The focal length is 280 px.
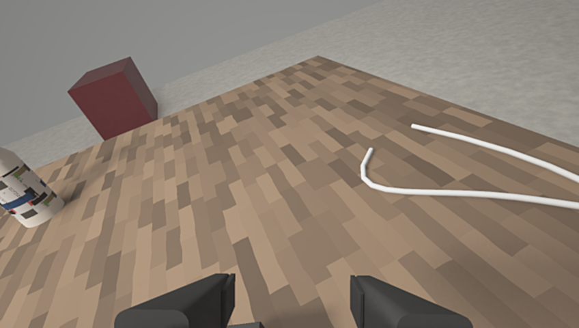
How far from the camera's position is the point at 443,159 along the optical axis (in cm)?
28.6

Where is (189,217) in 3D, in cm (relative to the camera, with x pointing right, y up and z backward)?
(-11.2, -6.0, -31.8)

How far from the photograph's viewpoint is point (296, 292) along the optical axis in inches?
8.42

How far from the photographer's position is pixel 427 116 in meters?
0.353

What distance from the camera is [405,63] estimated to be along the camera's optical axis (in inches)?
98.08

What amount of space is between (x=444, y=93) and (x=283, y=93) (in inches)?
70.04

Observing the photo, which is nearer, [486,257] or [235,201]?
[486,257]

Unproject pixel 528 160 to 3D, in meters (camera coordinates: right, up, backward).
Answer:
(0.214, 0.003, -0.253)

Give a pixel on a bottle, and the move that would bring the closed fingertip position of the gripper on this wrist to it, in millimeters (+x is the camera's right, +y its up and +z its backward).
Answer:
[25,192], offset (-346, 14, -257)

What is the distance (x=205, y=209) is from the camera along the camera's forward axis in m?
0.322

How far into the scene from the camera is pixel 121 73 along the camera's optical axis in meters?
2.484

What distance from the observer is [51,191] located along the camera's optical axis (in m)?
0.404

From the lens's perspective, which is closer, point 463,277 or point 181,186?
point 463,277

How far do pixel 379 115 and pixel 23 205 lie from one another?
0.488 meters

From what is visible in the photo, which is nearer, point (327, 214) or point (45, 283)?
point (327, 214)

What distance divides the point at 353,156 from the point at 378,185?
0.206 ft

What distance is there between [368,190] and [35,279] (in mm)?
364

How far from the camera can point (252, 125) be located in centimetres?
46.3
